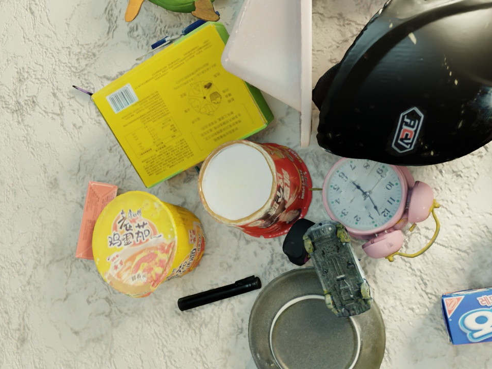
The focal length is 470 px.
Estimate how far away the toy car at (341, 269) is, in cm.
57.0
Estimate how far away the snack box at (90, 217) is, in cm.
73.7
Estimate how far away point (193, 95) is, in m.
0.635
